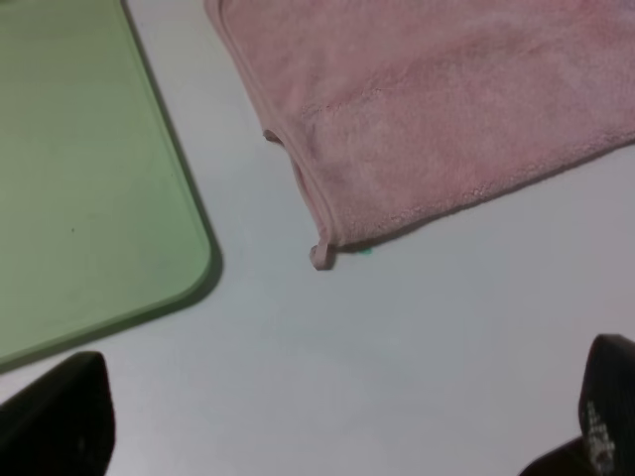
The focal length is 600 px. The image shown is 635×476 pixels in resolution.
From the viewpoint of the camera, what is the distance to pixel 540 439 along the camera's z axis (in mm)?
341

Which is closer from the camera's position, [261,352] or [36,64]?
[261,352]

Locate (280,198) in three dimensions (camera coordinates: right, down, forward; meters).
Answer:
(-0.027, -0.027, 0.441)

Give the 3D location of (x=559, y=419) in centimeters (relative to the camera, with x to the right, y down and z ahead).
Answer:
(13.8, 10.5, 34.7)

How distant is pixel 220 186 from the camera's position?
17.65 inches

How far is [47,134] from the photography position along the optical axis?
0.48 m

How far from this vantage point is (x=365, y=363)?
369 mm

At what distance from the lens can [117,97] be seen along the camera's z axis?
19.70 inches

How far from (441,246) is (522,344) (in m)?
0.08

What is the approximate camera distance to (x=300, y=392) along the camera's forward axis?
36.0 centimetres

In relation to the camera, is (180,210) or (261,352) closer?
(261,352)

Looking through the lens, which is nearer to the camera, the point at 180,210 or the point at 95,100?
the point at 180,210

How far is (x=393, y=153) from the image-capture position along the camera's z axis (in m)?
0.44

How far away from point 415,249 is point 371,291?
4.5 centimetres

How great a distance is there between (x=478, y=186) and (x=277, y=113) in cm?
16.1

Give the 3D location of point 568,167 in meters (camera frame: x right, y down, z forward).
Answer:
(0.186, -0.051, 0.450)

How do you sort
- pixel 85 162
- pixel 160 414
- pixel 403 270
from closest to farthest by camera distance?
pixel 160 414
pixel 403 270
pixel 85 162

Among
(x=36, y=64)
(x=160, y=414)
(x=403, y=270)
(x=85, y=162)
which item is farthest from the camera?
(x=36, y=64)

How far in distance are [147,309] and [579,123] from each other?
0.34 m

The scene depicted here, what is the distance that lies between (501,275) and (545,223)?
5.5cm

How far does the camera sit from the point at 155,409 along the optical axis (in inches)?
14.04

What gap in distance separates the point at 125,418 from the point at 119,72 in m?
0.30

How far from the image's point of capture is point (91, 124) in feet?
1.59
